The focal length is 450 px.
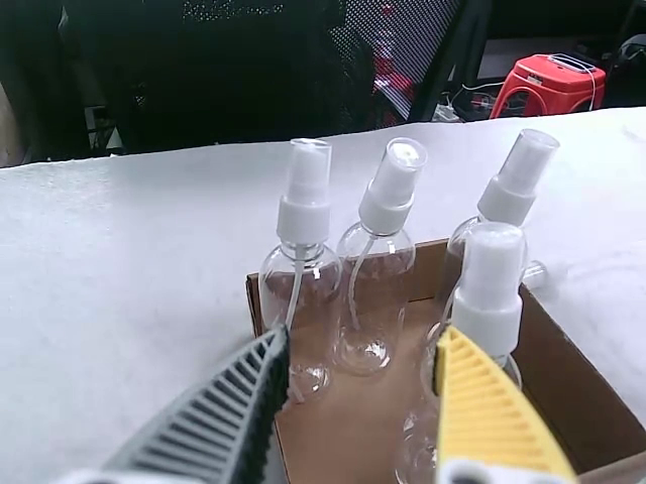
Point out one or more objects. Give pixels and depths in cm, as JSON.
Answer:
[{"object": "red stool", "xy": [565, 81], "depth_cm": 151.1}]

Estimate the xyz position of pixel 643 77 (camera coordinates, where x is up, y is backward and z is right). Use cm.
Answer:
(51.0, -139.2, 98.0)

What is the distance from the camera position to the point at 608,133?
0.56 metres

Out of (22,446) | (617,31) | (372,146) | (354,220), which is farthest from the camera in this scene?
(617,31)

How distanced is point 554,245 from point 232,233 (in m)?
0.28

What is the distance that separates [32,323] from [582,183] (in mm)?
507

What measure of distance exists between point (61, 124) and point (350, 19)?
4.417ft

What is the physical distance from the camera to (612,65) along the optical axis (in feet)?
4.90

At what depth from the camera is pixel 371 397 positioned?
27.8 cm

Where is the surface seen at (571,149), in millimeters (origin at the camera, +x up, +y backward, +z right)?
(107, -522, 283)

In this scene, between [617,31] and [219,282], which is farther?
[617,31]

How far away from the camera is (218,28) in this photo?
506mm

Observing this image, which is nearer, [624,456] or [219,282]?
[624,456]

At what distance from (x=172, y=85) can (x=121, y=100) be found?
0.07m

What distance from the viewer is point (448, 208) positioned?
0.43m

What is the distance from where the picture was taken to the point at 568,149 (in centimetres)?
52.1

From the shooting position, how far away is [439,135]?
540 millimetres

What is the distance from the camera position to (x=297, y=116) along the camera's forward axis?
2.009ft
